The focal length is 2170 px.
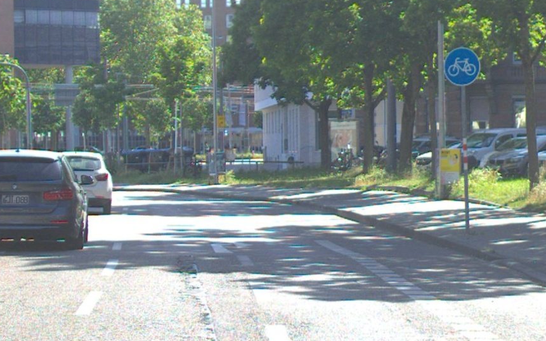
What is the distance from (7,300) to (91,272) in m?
4.03

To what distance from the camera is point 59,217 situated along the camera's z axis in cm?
2910

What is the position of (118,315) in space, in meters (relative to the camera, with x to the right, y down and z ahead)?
(-1.32, 1.24, 18.74)

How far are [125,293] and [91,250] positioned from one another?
23.3ft

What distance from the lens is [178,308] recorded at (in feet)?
63.8

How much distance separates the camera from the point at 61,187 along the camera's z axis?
29092mm

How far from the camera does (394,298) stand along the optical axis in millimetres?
20955

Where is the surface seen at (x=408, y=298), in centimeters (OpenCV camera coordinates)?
(131, 123, 2097)

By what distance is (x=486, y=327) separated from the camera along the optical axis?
17924 millimetres

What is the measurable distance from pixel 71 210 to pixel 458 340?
1293cm

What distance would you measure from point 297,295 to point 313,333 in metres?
4.21

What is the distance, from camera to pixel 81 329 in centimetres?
1739

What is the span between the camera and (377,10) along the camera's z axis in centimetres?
6264

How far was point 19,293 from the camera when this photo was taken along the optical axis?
21.3m

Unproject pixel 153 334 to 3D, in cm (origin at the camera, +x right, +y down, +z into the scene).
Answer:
(-93, 127, 1694)

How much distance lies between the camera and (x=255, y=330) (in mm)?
17345

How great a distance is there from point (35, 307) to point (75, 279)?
3.75 metres

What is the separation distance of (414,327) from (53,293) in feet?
15.5
